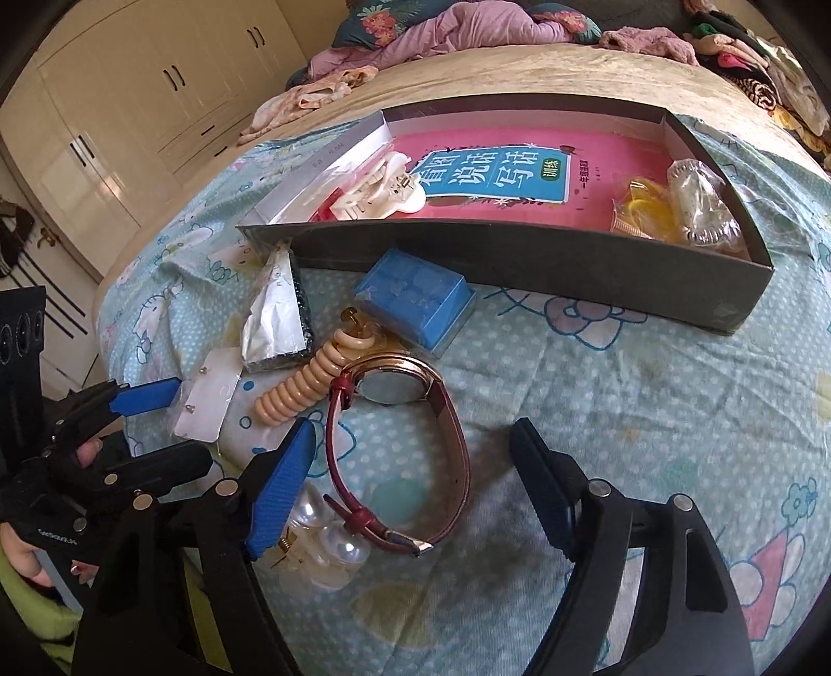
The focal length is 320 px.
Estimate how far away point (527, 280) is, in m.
0.13
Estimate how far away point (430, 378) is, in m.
0.12
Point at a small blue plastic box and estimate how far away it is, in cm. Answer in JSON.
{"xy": [425, 301], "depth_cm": 12.1}
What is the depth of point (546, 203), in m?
0.16
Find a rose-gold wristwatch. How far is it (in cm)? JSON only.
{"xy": [390, 378], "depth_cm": 12.6}
